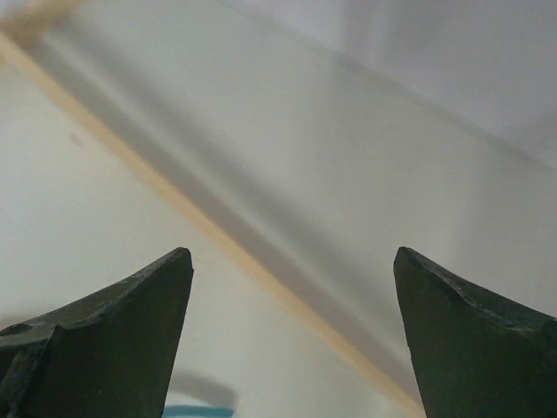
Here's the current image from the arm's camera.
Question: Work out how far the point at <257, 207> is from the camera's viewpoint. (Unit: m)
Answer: 0.331 meters

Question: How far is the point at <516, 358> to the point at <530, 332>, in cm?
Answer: 0.6 centimeters

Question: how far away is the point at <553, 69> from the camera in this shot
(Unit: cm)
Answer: 25.6 centimeters

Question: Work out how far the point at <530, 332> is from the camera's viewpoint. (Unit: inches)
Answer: 2.7 inches

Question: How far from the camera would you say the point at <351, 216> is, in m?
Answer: 0.337 meters

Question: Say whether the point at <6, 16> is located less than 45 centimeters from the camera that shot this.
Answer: yep

